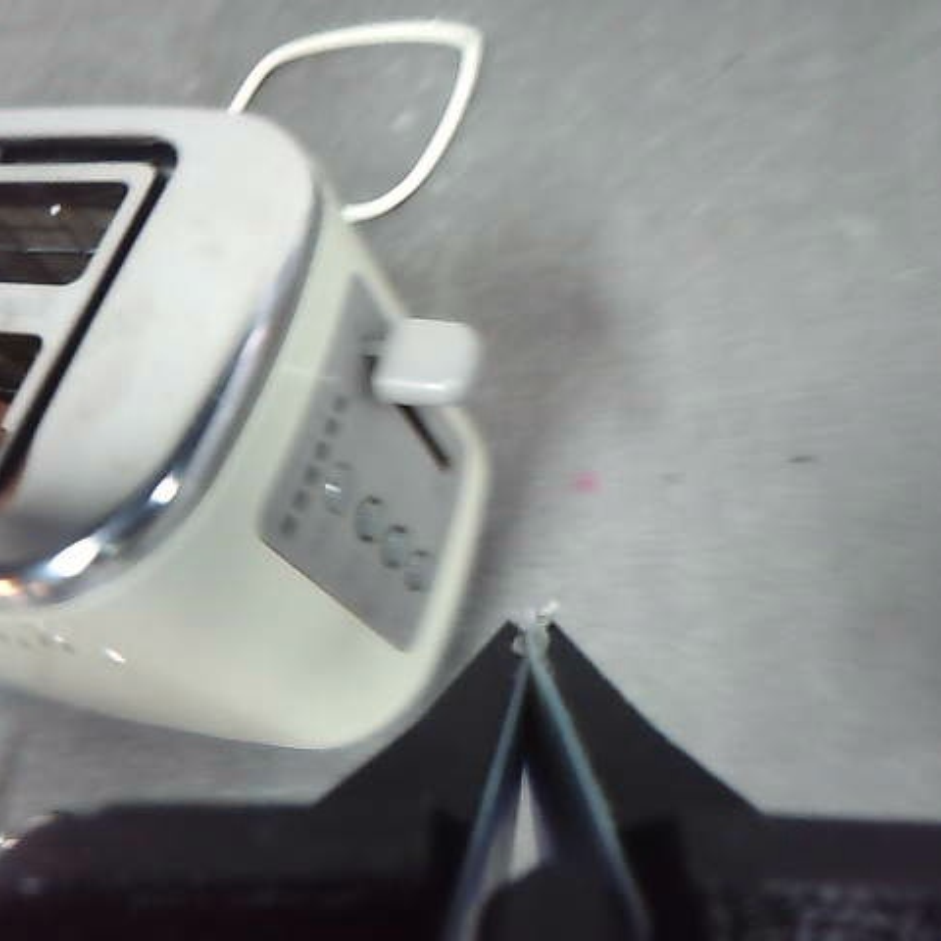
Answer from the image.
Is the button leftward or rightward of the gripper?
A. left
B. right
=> A
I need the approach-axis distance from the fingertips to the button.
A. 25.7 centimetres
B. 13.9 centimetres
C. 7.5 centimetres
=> B
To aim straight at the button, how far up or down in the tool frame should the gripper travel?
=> up 0.7 centimetres
